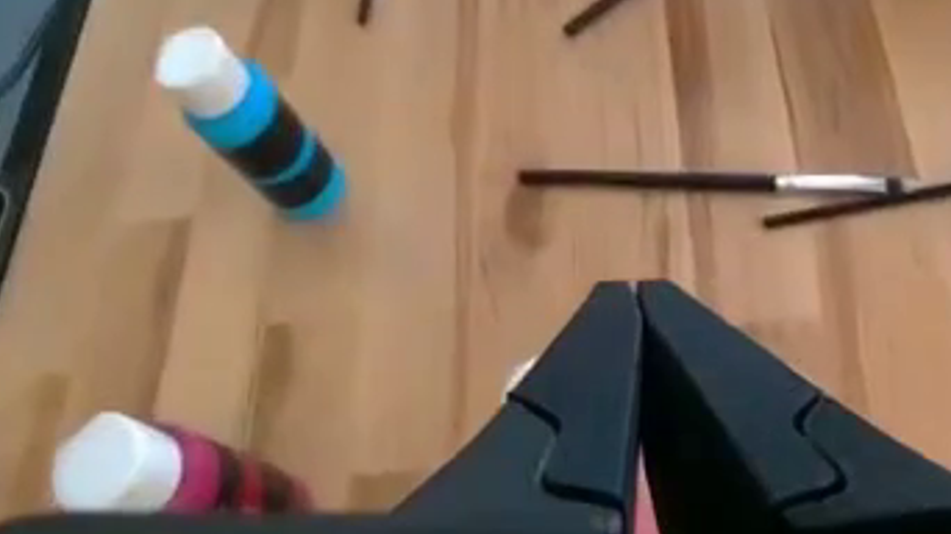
[INFO] approach-axis distance from fingertips to the white cap at (115, 474): 10 centimeters
[INFO] alignment offset from the gripper axis to the white cap at (115, 474): 13 centimeters left, 11 centimeters down
